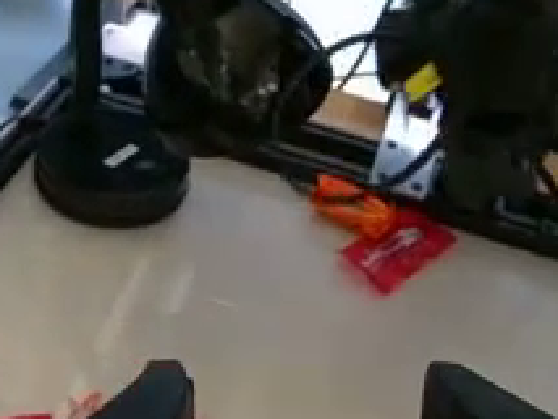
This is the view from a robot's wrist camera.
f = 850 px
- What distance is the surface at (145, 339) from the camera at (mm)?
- 578 mm
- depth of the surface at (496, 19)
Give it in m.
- 0.466 m
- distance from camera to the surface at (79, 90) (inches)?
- 26.9 in
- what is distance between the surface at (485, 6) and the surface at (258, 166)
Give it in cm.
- 33.2 cm
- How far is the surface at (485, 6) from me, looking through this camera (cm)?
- 46.5 cm
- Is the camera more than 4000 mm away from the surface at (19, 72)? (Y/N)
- N
